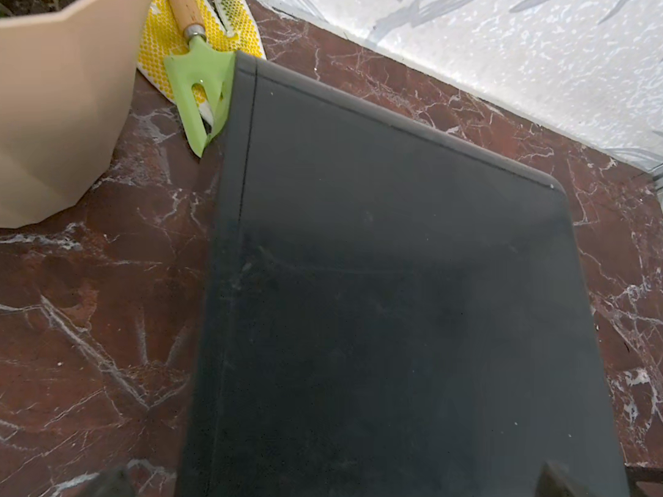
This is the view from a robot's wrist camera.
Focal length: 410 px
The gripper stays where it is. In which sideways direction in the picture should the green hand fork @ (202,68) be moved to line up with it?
right

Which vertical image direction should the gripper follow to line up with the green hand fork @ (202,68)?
up

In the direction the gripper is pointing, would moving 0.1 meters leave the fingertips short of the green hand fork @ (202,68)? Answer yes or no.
yes

